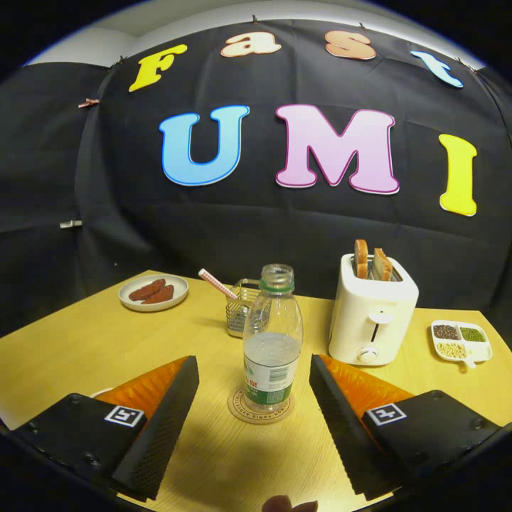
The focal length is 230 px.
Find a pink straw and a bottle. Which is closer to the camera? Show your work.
Pink straw: at (210, 279), depth ≈ 37.9 cm
Bottle: at (274, 326), depth ≈ 19.0 cm
Compare the depths: 19.0 < 37.9
Answer: bottle
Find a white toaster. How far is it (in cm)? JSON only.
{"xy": [375, 303], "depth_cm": 28.2}
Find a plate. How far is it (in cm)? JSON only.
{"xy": [173, 279], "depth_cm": 67.4}
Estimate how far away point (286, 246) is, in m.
0.66
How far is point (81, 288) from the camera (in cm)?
87.2
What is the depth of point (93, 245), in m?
0.86
